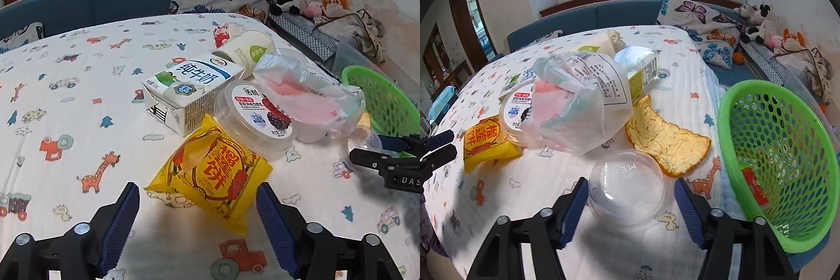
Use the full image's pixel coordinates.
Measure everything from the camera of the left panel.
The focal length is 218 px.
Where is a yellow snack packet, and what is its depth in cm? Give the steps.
Position in the image: (214, 176)
Endpoints: (174, 151), (248, 210)
Size in the image = sqrt((248 - 174)**2 + (210 - 151)**2) = 95 px
True size ~ 6.9 cm
Distance from the camera = focal length * true size / size in the image = 218 * 6.9 / 95 = 15.8 cm
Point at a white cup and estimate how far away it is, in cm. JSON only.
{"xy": [246, 49], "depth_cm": 26.8}
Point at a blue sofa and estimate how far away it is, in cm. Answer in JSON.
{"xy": [112, 0], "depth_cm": 98.4}
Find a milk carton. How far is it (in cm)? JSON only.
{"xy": [190, 92], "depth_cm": 20.9}
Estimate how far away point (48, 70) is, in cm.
31.3
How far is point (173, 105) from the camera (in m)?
0.20
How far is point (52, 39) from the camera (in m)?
0.41
